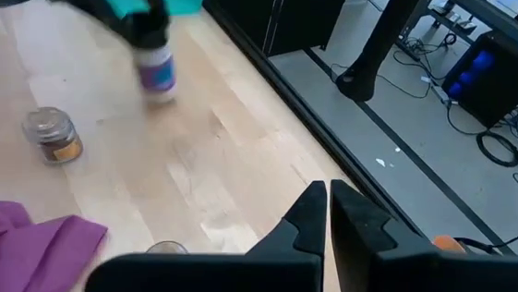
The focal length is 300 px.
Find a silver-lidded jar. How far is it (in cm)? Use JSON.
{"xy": [48, 127], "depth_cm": 29.1}
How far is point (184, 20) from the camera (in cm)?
54.2
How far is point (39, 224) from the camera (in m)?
0.267
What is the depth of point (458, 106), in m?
2.202
